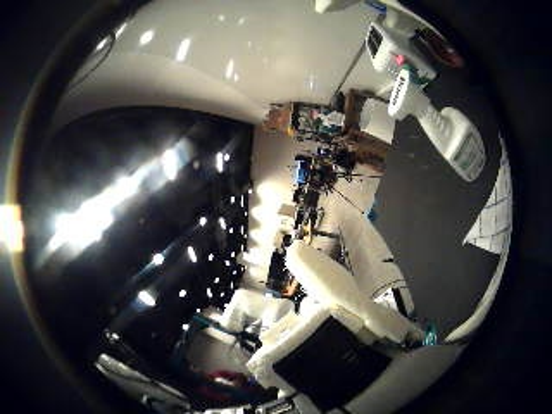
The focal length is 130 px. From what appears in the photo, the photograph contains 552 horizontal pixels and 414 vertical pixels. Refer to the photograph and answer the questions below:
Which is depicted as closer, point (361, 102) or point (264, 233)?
point (361, 102)

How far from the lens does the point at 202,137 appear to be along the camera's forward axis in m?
3.06

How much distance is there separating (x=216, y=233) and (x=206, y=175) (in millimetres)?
2104

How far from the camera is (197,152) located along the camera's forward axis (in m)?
3.04

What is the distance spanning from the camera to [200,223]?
11.729ft

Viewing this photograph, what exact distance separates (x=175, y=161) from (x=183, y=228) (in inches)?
69.38

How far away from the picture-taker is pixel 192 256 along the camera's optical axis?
3381mm

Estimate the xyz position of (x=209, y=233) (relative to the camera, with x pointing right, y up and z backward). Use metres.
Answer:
(-2.204, -1.016, -4.029)

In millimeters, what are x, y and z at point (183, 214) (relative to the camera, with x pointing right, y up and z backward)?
(-2418, -298, -2993)

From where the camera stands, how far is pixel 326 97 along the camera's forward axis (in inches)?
48.05

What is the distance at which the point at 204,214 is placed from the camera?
145.86 inches

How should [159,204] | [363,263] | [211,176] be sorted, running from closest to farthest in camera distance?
[363,263], [159,204], [211,176]

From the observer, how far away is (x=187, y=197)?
301.7 cm

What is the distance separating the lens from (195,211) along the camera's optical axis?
336.9 centimetres

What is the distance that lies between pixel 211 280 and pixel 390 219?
567.7 centimetres

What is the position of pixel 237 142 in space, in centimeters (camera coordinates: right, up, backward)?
(-141.2, 227.5, -445.3)

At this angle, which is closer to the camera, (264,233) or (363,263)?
(363,263)

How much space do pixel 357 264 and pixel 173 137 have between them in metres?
4.31

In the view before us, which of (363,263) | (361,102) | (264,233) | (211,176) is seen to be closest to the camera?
(361,102)

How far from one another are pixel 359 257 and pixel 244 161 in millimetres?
5010

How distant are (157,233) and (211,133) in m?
3.05

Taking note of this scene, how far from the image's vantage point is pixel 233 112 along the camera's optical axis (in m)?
3.03

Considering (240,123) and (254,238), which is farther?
(254,238)
